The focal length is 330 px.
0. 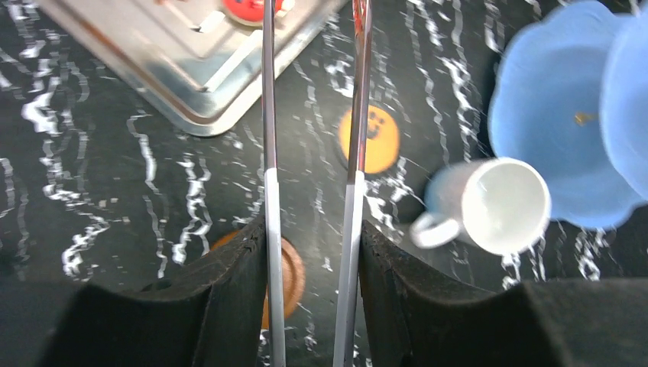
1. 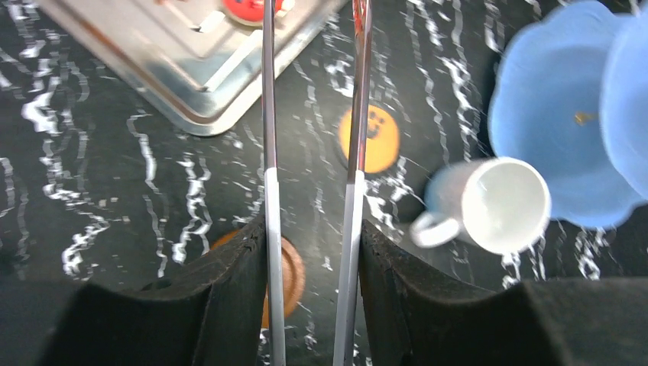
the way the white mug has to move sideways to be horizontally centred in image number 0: left.
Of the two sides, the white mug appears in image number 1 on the right.
